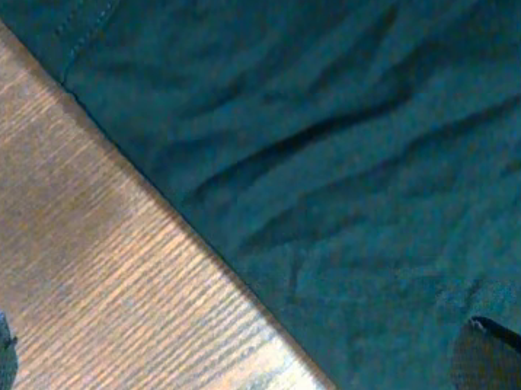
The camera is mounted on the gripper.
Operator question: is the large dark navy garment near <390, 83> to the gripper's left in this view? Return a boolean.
false
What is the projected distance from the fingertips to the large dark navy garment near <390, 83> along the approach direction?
Looks like 131 mm.
